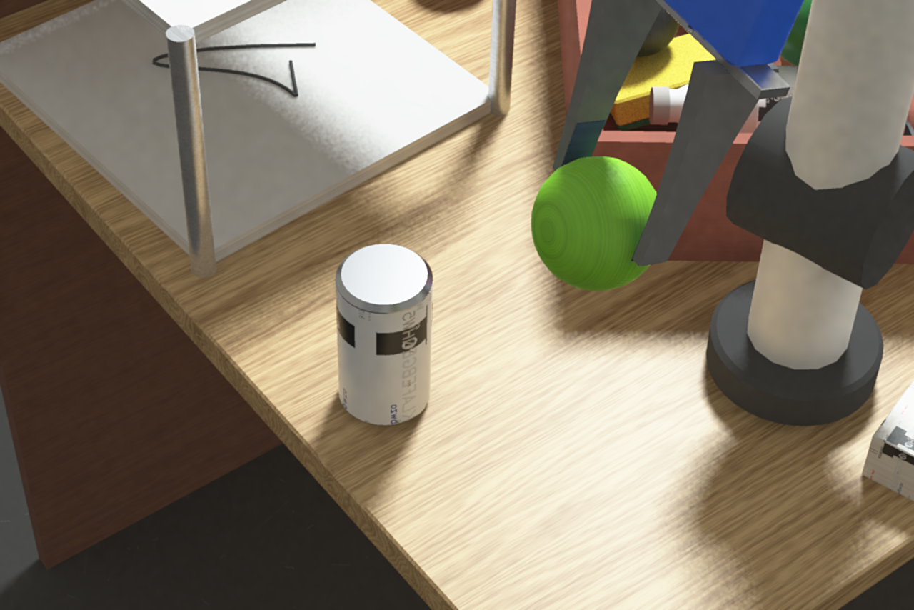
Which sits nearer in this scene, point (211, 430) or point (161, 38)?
point (161, 38)

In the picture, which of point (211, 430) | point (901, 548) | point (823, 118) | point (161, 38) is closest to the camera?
point (823, 118)

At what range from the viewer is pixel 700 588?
4.002 ft

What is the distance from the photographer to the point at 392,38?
1604mm

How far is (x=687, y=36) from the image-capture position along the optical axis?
1.56 meters

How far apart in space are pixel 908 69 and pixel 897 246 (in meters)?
0.15

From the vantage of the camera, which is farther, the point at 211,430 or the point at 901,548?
the point at 211,430

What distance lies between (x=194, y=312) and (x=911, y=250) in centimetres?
55.3

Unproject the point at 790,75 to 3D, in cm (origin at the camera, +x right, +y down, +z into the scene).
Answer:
(26.2, -18.1, 145.6)

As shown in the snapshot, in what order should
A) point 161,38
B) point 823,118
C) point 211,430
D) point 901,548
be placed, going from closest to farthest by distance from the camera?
point 823,118 → point 901,548 → point 161,38 → point 211,430

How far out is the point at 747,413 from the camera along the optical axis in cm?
132.9

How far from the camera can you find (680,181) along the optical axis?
873mm

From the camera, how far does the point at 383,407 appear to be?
4.242 feet

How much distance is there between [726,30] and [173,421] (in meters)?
1.40

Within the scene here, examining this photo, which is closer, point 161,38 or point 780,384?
point 780,384

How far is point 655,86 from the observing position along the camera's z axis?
1509 millimetres

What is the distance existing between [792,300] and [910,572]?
100.3 centimetres

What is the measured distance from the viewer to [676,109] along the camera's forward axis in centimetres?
146.6

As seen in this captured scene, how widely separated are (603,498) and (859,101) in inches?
12.77

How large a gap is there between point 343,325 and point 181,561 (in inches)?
38.47

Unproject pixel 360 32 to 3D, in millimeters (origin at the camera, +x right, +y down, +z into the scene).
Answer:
(-84, -237, 1609)

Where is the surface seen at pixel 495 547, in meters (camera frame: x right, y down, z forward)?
(0.026, 0.162, 1.239)

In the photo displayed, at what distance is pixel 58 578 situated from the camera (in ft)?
7.01
